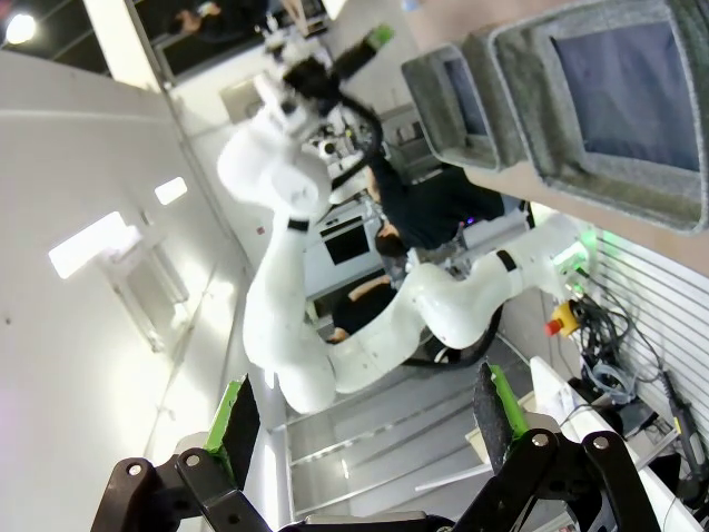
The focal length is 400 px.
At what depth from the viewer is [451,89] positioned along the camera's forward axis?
77.9 centimetres

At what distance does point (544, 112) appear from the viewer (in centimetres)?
47.9

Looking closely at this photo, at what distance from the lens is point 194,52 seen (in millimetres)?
5270

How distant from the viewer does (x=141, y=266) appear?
2922 mm

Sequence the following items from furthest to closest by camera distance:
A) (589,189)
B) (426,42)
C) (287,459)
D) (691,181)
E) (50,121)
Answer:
(287,459), (50,121), (426,42), (589,189), (691,181)

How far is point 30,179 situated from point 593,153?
2.670 metres

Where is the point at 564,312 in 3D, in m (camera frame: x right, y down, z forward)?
(0.539, 0.116, 0.944)

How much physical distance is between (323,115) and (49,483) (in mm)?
1801

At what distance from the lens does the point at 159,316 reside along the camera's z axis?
2885 millimetres

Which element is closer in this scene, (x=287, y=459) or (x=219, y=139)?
(x=287, y=459)

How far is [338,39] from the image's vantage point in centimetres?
455.7

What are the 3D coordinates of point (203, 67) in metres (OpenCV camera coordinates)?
(-2.276, -3.014, 5.358)

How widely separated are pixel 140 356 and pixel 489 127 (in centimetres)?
257.1

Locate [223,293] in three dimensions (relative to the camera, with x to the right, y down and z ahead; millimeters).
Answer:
(-1510, 309, 4516)

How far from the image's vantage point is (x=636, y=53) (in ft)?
1.006

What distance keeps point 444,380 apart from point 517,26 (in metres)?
4.373

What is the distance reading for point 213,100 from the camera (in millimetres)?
5535

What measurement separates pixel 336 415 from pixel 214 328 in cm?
162.2

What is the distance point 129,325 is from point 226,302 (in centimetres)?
204.1

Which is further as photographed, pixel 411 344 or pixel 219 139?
pixel 219 139

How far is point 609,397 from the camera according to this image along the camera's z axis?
86.0 centimetres

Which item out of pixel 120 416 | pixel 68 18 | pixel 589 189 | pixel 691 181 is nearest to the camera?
pixel 691 181

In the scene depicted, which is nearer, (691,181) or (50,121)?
(691,181)
